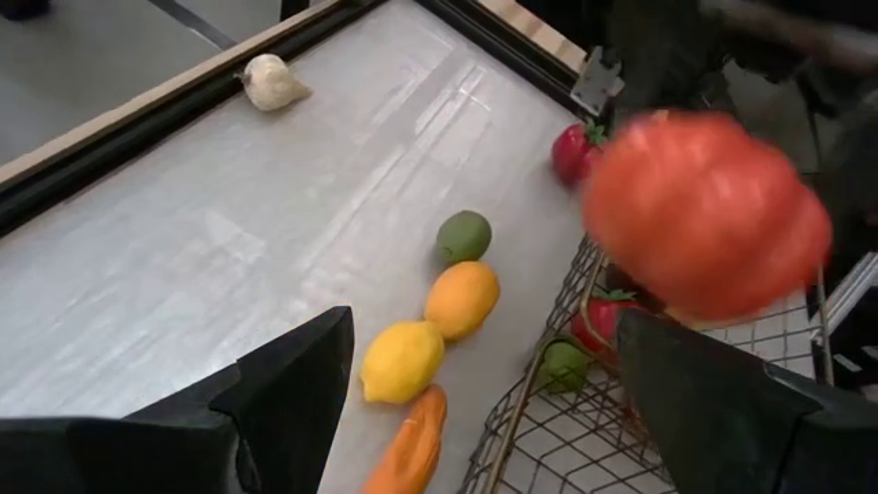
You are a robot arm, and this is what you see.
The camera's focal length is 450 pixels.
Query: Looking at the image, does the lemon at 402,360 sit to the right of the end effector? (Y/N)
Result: N
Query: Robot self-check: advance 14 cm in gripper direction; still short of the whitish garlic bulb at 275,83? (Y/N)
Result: Y
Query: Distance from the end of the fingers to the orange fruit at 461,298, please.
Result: The distance separating the orange fruit at 461,298 from the fingertips is 25 cm.
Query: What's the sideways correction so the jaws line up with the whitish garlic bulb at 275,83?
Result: The lateral move that lines the hand up with the whitish garlic bulb at 275,83 is 17 cm to the left.
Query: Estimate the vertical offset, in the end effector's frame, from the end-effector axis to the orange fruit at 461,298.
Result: The gripper's vertical error to the orange fruit at 461,298, expressed in its own frame, is 10 cm down.
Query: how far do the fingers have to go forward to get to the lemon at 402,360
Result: The axial distance from the jaws to the lemon at 402,360 is 17 cm.
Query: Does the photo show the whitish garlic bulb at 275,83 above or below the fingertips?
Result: In the photo, the whitish garlic bulb at 275,83 is above the fingertips.
